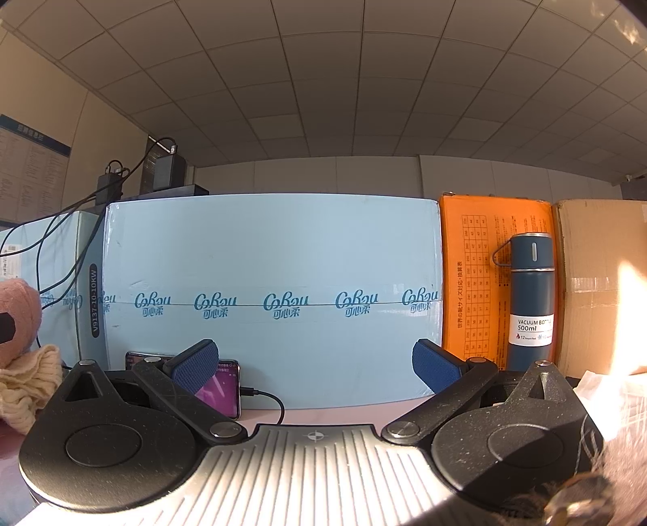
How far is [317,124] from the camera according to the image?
316.0 cm

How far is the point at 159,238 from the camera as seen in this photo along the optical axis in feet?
1.15

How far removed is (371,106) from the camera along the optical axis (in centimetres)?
276.2

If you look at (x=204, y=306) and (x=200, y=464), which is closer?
(x=200, y=464)

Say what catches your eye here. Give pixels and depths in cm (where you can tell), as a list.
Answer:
- orange box [497, 278]: 37.1 cm
- cream garment [26, 388]
- blue vacuum bottle [529, 299]: 30.6 cm
- brown carton [602, 283]
- pink sweater [18, 312]

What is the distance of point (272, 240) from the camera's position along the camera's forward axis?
0.36 meters

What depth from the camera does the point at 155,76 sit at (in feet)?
6.49

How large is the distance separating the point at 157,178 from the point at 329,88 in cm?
258.9

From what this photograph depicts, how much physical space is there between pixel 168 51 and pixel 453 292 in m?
2.55

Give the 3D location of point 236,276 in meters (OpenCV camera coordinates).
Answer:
(-0.092, 0.009, 0.356)

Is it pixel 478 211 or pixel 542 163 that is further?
pixel 542 163

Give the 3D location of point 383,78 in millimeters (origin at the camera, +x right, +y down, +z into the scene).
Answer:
(627, -1697, 2249)

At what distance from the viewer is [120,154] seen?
2.57 m

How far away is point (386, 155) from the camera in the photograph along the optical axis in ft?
13.11

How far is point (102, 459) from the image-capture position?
3.8 centimetres

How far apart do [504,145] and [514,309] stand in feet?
13.38

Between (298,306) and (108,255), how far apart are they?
0.27 meters

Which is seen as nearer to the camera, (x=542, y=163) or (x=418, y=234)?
(x=418, y=234)
